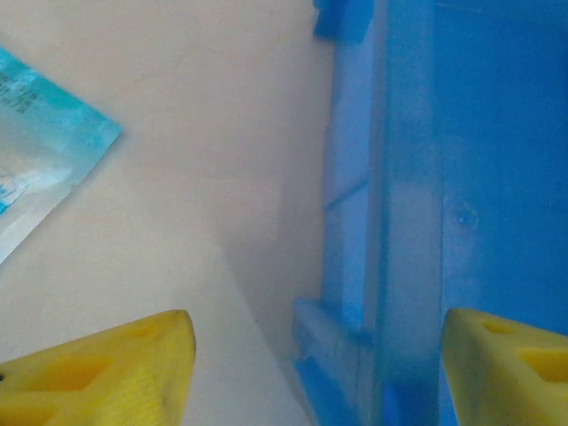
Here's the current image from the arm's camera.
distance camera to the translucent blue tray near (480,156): 19.3 cm
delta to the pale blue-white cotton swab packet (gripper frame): 10.8 cm left; 1.8 cm up; 8.1 cm forward
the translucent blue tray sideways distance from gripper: 8.0 cm right
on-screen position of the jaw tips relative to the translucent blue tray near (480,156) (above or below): below
